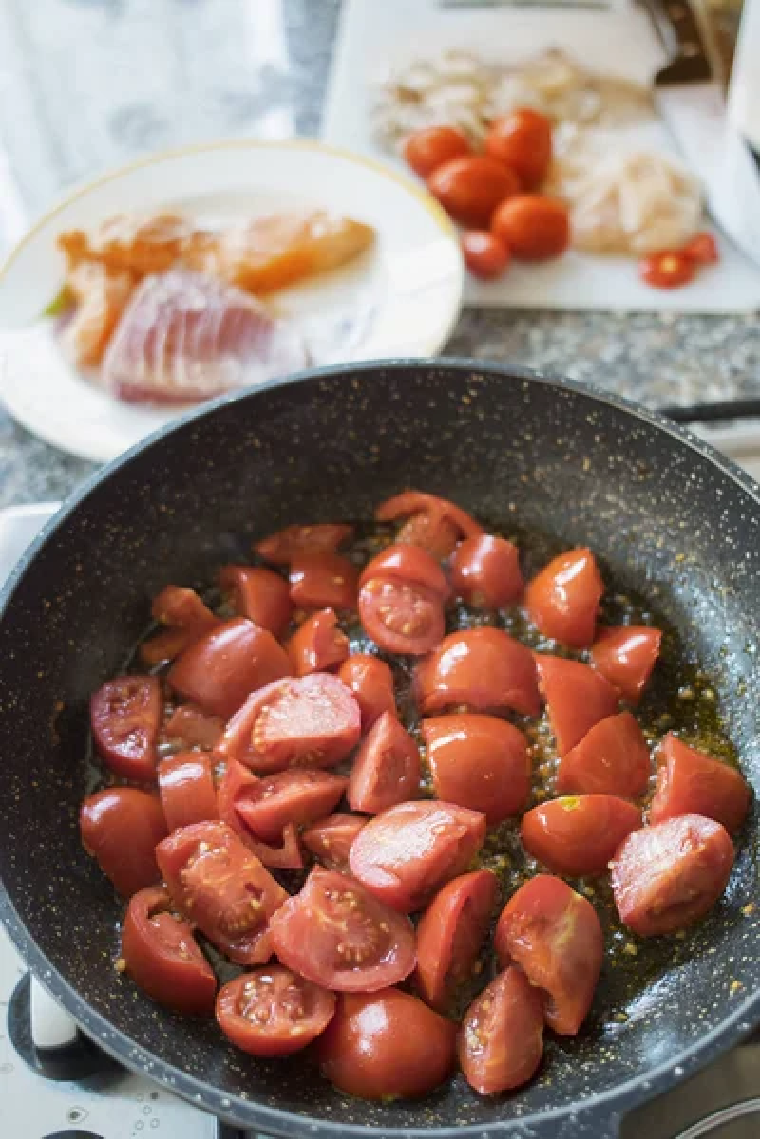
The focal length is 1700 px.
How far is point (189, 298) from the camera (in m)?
0.725
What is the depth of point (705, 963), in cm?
51.0
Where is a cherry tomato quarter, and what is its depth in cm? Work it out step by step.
Position in the image: (342, 936)
Opposite edges: (282, 908), (413, 967)
Size in pixels = √((413 − 282)² + (967 − 908)²) = 144 px
Real size ≈ 4.3 cm
Depth = focal length × real size ÷ size in pixels = 1700 × 4.3 ÷ 144 = 50.8 cm
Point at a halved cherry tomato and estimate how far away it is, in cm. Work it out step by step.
Position in the image: (553, 948)
Opposite edges: (532, 877), (576, 1031)
Size in pixels = √((576 − 532)² + (1031 − 877)²) = 160 px
Real size ≈ 4.7 cm
Depth = focal length × real size ÷ size in pixels = 1700 × 4.7 ÷ 160 = 49.9 cm
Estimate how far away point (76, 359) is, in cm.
72.3
